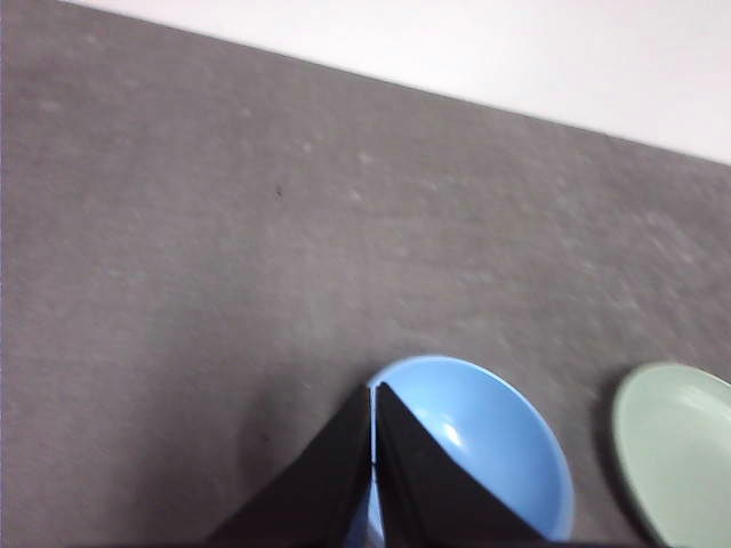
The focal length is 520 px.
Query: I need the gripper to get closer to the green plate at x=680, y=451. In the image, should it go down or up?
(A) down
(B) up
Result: A
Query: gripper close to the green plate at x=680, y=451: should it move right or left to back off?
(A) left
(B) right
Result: A
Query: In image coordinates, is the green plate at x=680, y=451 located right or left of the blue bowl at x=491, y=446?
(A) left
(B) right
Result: B
